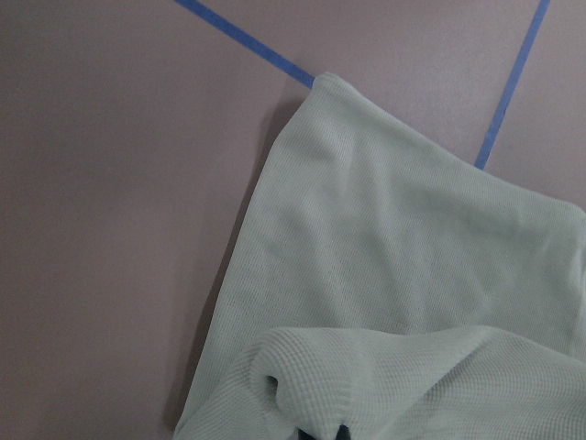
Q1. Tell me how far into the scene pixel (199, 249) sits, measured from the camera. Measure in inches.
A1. ~12.0 inches

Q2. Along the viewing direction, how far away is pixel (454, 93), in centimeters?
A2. ~37.4 centimeters

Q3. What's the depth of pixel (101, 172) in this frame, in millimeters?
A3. ~293 millimeters

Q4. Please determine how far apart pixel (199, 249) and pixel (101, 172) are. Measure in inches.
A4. ~3.3 inches

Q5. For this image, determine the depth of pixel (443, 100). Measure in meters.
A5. ~0.370 meters

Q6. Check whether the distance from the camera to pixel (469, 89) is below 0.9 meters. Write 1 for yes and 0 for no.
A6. 1

